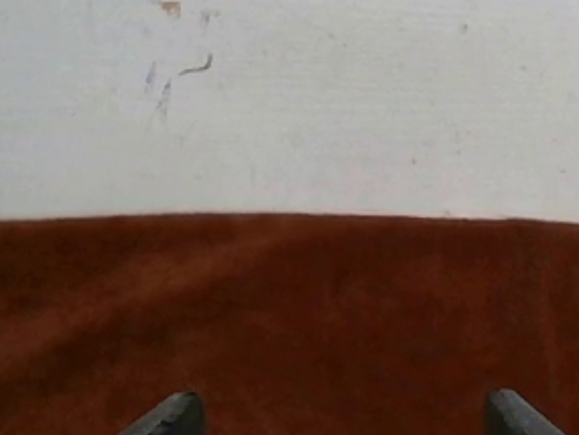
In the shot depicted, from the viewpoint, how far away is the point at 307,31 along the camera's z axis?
14.23 inches

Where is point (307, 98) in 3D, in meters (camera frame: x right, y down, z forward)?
(0.009, -0.052, 0.355)

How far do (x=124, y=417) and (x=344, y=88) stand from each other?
0.168 metres

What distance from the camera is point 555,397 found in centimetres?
34.2

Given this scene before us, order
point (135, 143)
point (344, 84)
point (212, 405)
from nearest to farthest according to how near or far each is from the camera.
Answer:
point (212, 405) < point (135, 143) < point (344, 84)

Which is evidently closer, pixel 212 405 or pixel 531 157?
pixel 212 405

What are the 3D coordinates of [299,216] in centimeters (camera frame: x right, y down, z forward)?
(0.5, 0.0, 33.9)

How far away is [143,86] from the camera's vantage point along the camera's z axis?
13.51 inches

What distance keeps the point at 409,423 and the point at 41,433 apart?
0.145 m

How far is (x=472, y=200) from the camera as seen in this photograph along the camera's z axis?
0.359m

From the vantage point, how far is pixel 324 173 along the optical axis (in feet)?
1.146

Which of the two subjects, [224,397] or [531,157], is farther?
[531,157]

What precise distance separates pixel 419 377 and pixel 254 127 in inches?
5.06

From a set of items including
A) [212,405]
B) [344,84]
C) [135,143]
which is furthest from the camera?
[344,84]

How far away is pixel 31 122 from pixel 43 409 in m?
0.113

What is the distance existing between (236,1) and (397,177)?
104 millimetres

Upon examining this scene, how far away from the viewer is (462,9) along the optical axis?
14.88 inches

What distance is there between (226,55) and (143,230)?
0.085m

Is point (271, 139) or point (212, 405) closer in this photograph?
point (212, 405)

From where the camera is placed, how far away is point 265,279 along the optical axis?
0.330m

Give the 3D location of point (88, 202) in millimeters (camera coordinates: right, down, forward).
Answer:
(-79, -6, 329)

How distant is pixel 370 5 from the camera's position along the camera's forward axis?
0.370 metres

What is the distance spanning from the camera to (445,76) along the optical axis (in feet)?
1.212
